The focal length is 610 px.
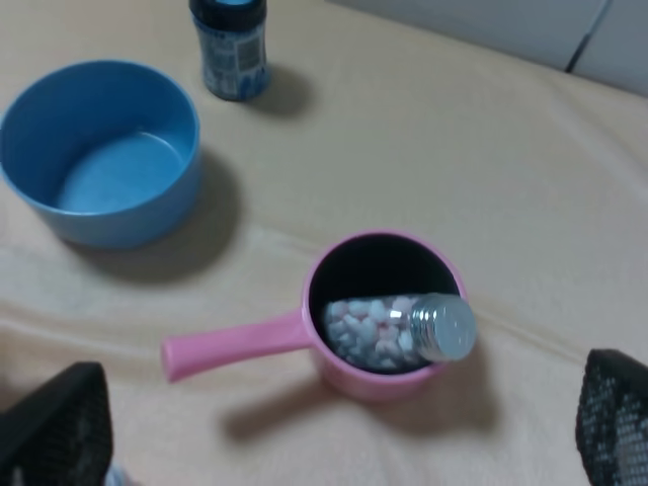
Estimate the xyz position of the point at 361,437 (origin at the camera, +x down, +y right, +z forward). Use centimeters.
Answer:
(10.5, 2.2, 33.7)

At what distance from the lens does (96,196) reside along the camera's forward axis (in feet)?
1.317

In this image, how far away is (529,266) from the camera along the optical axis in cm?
39.7

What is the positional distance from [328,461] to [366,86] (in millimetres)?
275

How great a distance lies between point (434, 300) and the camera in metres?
0.291

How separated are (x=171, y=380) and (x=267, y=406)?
0.074m

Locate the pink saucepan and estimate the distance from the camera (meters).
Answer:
[377, 377], 0.296 meters

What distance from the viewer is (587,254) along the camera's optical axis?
404 mm

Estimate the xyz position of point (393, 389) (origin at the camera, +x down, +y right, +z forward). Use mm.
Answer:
(72, 36, 309)

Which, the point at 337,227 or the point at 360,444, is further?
the point at 337,227

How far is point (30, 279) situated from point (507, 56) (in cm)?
38.5

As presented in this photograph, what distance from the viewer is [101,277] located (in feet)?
1.231

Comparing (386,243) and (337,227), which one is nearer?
(386,243)

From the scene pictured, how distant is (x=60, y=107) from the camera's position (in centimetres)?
39.3

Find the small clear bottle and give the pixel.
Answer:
(397, 329)

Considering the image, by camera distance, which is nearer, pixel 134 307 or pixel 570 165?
pixel 134 307

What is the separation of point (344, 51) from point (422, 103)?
7.8cm

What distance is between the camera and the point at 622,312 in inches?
15.17

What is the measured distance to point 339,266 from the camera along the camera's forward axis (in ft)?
1.125
